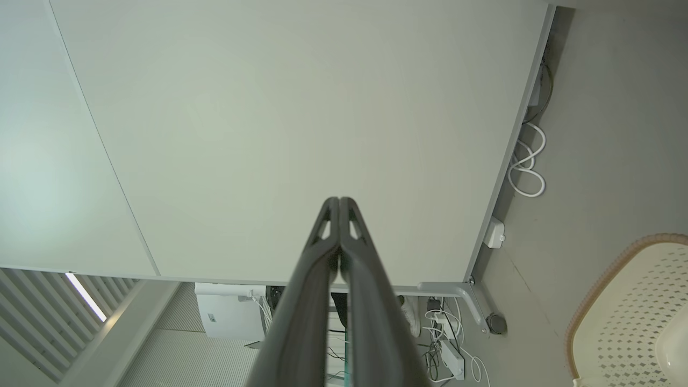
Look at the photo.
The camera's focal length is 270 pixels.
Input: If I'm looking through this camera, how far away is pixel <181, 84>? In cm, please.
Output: 65.2 cm
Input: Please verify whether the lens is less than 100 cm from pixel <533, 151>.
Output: yes
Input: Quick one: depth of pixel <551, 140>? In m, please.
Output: 0.659 m
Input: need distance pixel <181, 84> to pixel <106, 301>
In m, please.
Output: 2.861 m
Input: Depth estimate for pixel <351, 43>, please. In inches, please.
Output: 23.9 in
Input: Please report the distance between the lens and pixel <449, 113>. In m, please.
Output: 0.680 m
